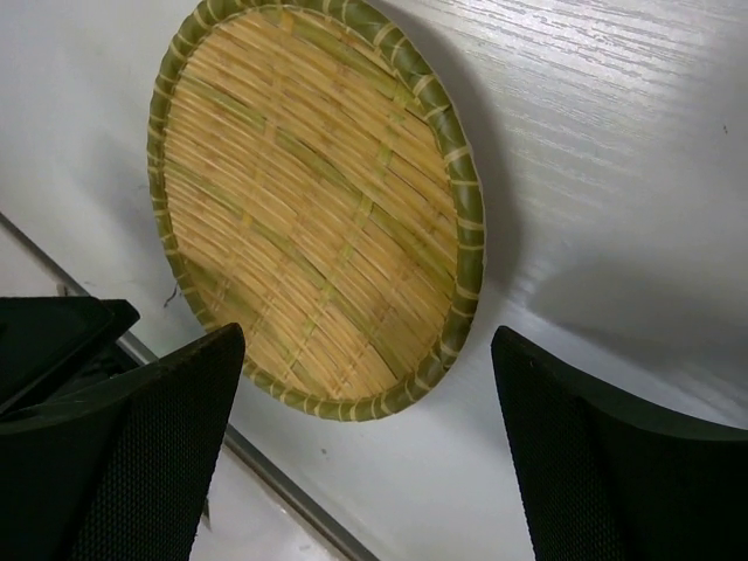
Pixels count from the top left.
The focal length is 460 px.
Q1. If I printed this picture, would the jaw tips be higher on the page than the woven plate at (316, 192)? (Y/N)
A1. N

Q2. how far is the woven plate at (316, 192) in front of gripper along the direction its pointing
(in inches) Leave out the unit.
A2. 2.6

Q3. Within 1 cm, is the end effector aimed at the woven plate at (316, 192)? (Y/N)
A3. N

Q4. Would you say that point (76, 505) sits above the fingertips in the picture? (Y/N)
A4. N

